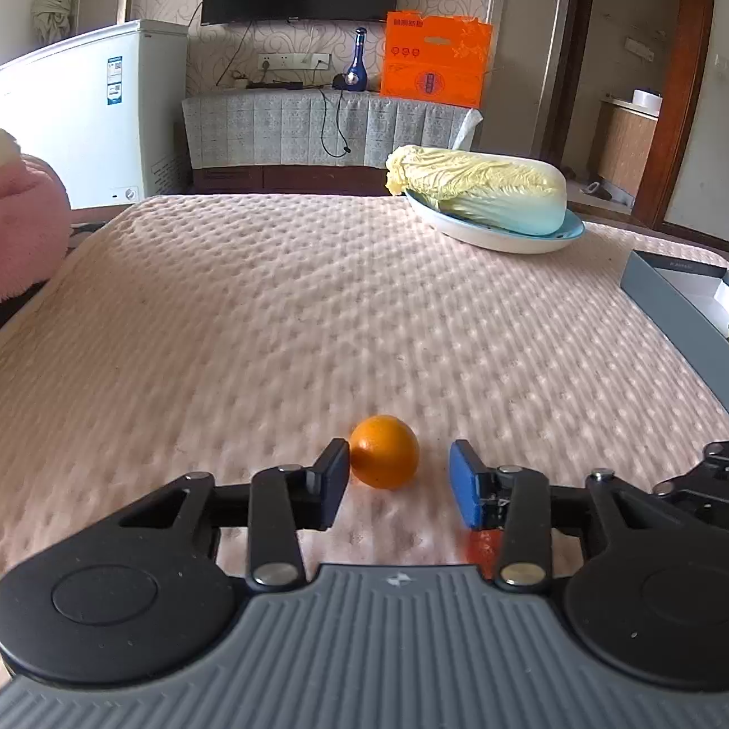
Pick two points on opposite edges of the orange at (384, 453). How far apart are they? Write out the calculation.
True size ≈ 3.1 cm
Edge pixels: (384, 415), (384, 488)
Apparent size = 488 − 415 = 73 px
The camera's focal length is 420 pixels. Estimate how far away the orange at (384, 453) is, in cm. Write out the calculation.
Distance = focal length × true size / apparent size = 420 × 3.1 / 73 = 17.8 cm
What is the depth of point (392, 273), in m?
0.34
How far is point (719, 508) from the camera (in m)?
0.10
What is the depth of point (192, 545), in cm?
6.3
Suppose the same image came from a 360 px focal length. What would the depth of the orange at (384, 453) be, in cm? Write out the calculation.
Distance = focal length × true size / apparent size = 360 × 3.1 / 73 = 15.3 cm
